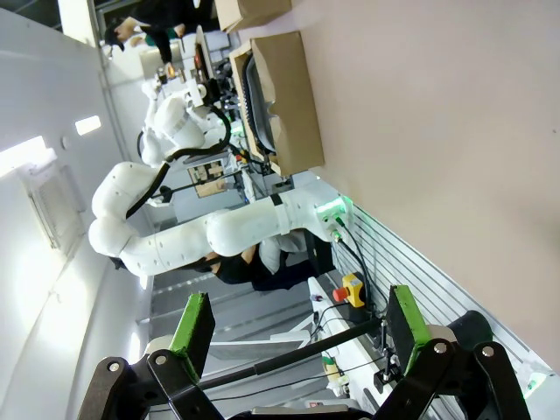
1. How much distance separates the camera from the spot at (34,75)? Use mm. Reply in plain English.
Measured from the camera, the spot at (34,75) is 2335 mm away.
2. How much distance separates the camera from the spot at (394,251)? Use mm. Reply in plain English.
Measured from the camera, the spot at (394,251) is 703 mm away.
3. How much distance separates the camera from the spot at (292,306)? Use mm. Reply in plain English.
Measured from the camera, the spot at (292,306) is 4427 mm away.
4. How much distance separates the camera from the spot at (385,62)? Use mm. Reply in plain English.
Measured from the camera, the spot at (385,62) is 294 mm away.
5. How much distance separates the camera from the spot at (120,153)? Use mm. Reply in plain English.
Measured from the camera, the spot at (120,153) is 4911 mm away.
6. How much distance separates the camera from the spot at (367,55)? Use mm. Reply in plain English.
Measured from the camera, the spot at (367,55) is 321 mm away.
